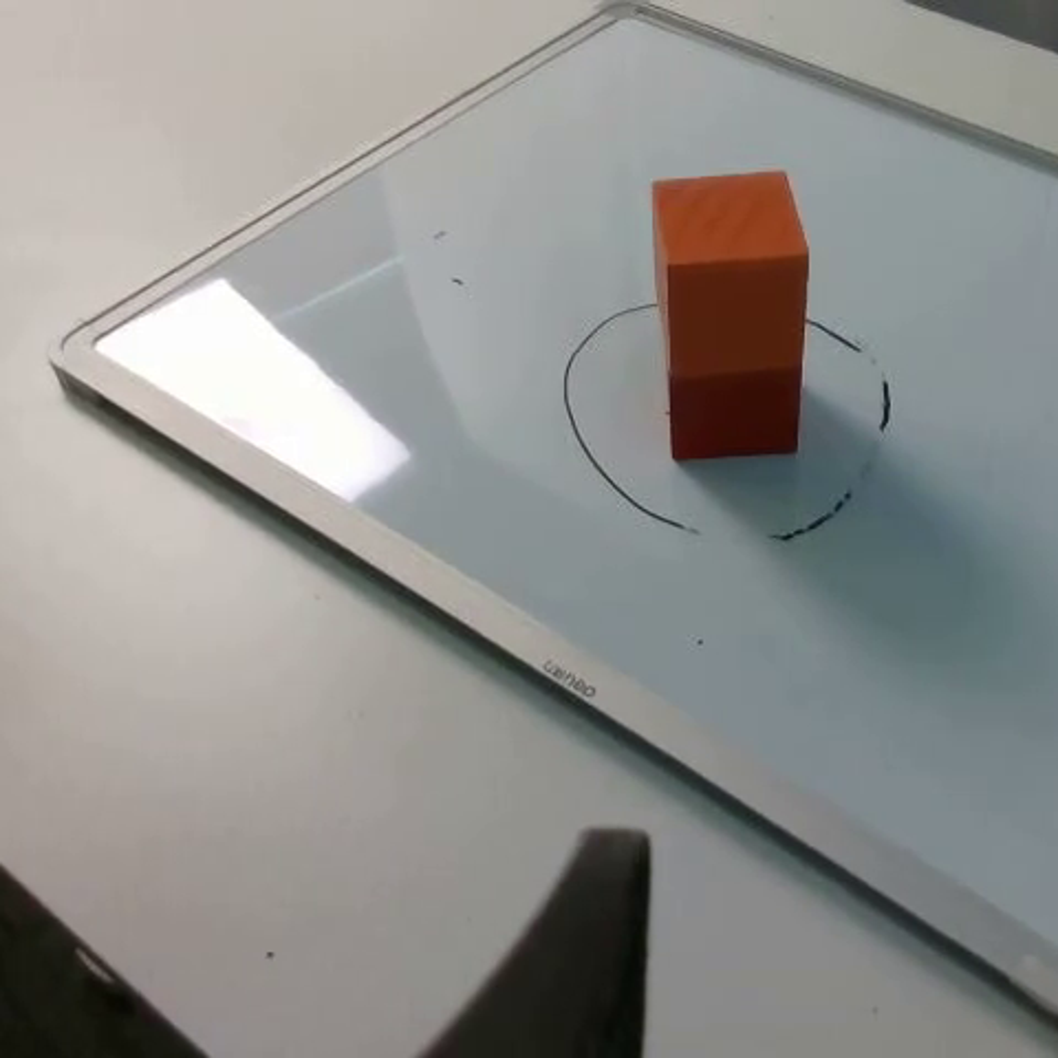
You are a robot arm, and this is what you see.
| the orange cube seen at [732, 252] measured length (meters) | 0.105 |
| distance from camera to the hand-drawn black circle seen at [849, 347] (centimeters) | 57.7 |
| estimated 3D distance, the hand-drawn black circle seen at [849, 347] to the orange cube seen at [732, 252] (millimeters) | 134 |
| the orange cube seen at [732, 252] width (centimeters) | 5.1 |
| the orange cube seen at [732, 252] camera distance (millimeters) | 455 |
